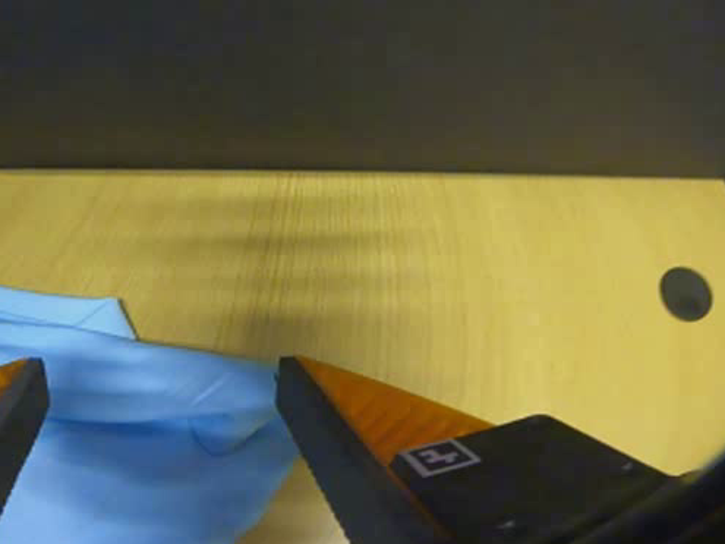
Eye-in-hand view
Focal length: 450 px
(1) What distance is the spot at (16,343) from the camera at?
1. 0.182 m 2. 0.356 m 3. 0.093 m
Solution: 1
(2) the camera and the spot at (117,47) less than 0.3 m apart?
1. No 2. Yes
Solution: 2
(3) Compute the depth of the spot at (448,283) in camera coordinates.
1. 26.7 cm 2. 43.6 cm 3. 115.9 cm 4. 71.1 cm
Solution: 1
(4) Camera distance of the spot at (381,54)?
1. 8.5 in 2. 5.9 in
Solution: 1
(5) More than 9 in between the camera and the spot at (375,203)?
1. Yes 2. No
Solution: 1
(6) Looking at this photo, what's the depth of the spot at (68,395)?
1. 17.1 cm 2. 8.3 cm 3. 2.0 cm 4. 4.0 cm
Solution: 1
